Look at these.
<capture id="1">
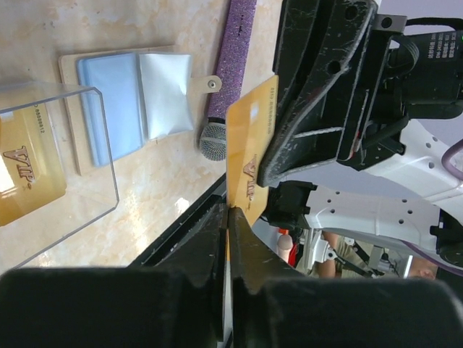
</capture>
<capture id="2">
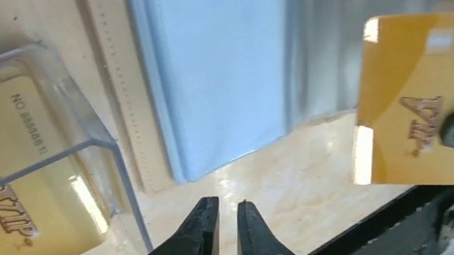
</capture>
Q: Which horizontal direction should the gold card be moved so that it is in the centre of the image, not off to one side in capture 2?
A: Left.
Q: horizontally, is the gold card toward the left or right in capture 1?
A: Left.
